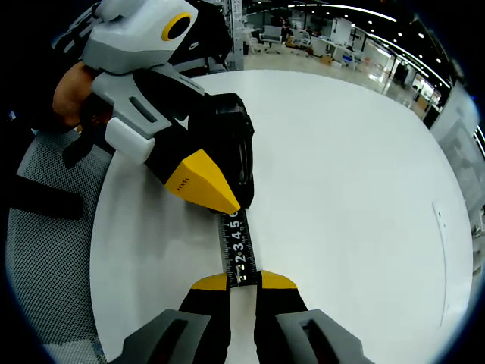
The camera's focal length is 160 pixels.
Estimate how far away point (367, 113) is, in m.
0.259
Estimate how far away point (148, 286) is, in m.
0.117
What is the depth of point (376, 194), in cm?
16.2
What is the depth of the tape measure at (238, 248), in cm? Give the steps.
True size ~ 2.3 cm
Edge pixels: (222, 251), (252, 246)
Size in pixels = sqrt((252 - 222)**2 + (251 - 246)**2) = 30 px
Distance = focal length * true size / size in pixels = 160 * 2.3 / 30 = 12.3 cm
